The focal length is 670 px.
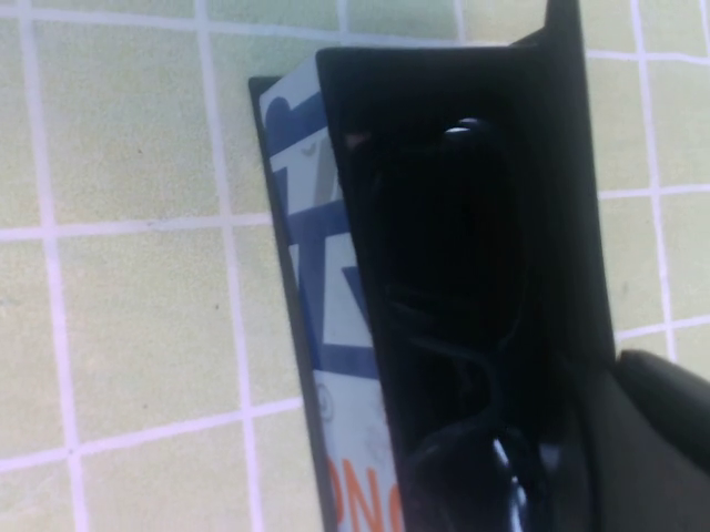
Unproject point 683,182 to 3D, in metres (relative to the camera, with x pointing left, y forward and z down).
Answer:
(-0.122, 0.250, -0.036)

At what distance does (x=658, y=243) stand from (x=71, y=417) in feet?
0.653

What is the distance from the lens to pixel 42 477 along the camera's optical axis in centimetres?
15.0

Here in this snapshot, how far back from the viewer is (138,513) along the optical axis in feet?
0.524

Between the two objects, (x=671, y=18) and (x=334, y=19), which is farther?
(x=671, y=18)

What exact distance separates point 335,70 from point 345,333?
6.1 cm

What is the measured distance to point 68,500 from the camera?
0.500ft

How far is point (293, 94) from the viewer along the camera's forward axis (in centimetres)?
16.2

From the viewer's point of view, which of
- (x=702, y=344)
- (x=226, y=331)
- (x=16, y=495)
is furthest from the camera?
(x=702, y=344)

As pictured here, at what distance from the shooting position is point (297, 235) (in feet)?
0.562

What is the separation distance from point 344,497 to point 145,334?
0.063 meters

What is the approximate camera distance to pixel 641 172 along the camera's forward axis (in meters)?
0.240

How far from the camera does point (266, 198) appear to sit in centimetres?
17.7

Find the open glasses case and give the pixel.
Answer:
(334, 334)

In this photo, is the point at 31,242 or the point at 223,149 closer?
the point at 31,242

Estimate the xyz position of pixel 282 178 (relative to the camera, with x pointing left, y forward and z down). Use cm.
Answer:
(1.8, 17.3, -2.6)

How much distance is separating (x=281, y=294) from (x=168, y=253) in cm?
3.1

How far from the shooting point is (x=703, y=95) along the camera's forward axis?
262 millimetres
